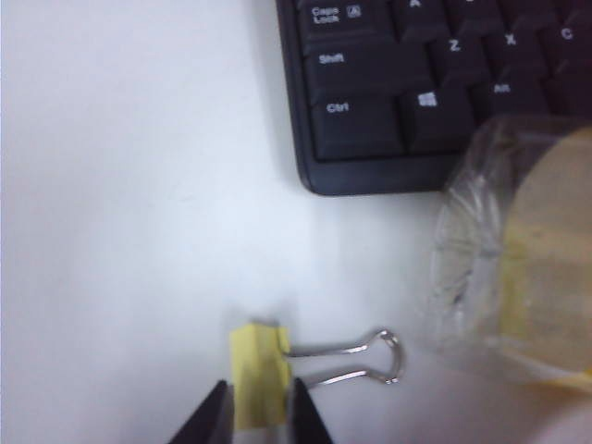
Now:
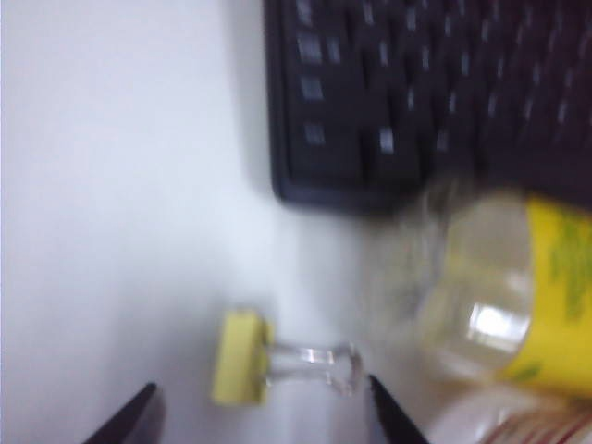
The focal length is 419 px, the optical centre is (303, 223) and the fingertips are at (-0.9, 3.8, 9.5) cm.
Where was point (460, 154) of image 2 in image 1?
[527, 93]
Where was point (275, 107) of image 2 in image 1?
[293, 82]
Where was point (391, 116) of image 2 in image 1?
[431, 62]
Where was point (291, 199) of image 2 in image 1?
[321, 188]
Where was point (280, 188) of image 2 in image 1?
[308, 177]
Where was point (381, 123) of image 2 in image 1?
[420, 75]
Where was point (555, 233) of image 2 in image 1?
out of view
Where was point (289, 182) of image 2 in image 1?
[317, 168]
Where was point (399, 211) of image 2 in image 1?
[449, 177]
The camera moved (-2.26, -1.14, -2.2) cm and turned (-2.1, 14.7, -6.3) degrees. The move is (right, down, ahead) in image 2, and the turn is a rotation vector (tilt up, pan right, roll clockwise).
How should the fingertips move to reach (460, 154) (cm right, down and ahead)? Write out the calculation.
Match in image 1: (527, 93)
Lens distortion: small
With the camera's turn undone = (527, 93) rotated by (2.1, -14.7, 6.3) degrees = (417, 107)
Shift in y = 107 - 154 = -47 px
Pixels from centre = 107 - 223 = -116 px
Depth = (focal length × move down - pixels from centre × move ahead) / shift = (419 × (-1.14) - (-116) × (-2.2)) / (-47) = (-477.66 - 255.2) / (-47) = -732.86 / (-47) = 15.6 cm
Right of the camera = (x - centre x) × depth / focal length = (460 - 303) × 15.6 / 419 = 5.8 cm
Down from the camera = (y - centre y) × depth / focal length = (154 - 223) × 15.6 / 419 = -2.6 cm
Offset = (right, down, depth) - fingertips = (5.8, -2.6, 15.6) - (-0.9, 3.8, 9.5) = (6.7, -6.4, 6.1) cm
Between the fingers? no
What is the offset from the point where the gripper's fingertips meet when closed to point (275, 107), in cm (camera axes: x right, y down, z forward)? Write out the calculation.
Match in image 1: (293, 82)
Lens distortion: small
With the camera's turn undone = (293, 82) rotated by (2.1, -14.7, 6.3) degrees = (199, 53)
Shift in x = 199 - 275 = -76 px
Pixels from centre = 199 - 303 = -104 px
Depth = (focal length × move right - pixels from centre × move ahead) / shift = (419 × (-2.26) - (-104) × (-2.2)) / (-76) = (-946.94 - 228.8) / (-76) = -1175.74 / (-76) = 15.5 cm
Right of the camera = (x - centre x) × depth / focal length = (275 - 303) × 15.5 / 419 = -1.0 cm
Down from the camera = (y - centre y) × depth / focal length = (107 - 223) × 15.5 / 419 = -4.3 cm
Offset = (right, down, depth) - fingertips = (-1.0, -4.3, 15.5) - (-0.9, 3.8, 9.5) = (-0.1, -8.1, 6.0) cm
Between the fingers? no
